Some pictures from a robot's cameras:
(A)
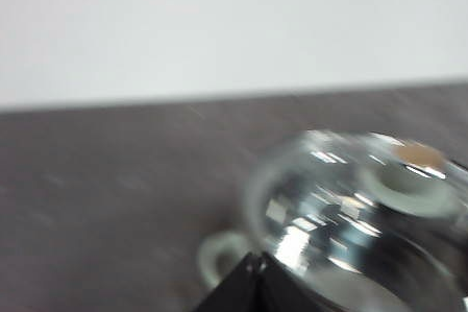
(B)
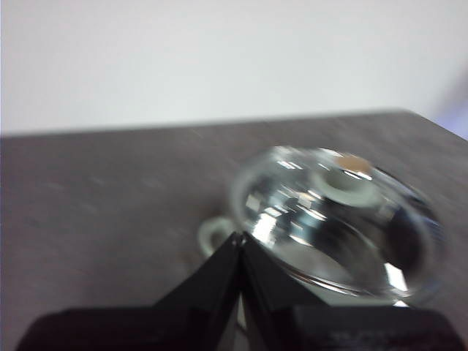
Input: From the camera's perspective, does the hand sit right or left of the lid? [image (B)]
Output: left
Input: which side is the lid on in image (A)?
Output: right
